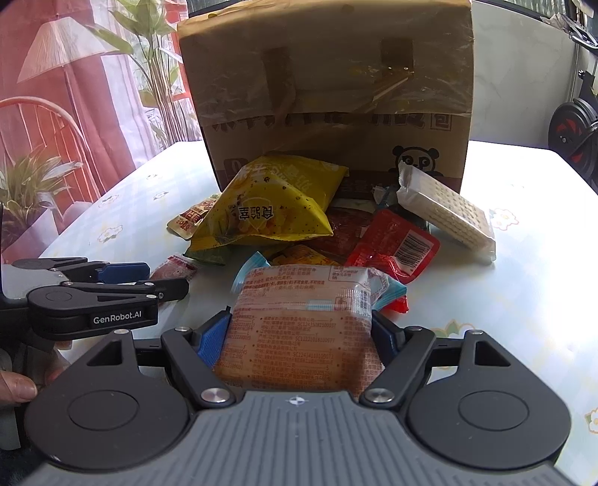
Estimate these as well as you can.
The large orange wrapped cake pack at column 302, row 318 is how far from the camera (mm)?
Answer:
Roughly 118 mm.
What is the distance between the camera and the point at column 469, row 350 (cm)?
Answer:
Around 7.0 cm.
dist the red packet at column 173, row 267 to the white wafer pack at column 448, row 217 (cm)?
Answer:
The distance is about 25.6 cm.
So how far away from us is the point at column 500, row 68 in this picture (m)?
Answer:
Looks like 1.005 m.
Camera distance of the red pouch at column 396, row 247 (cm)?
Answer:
It's about 21.5 cm away.
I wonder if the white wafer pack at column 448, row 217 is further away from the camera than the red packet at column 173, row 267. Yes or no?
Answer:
no
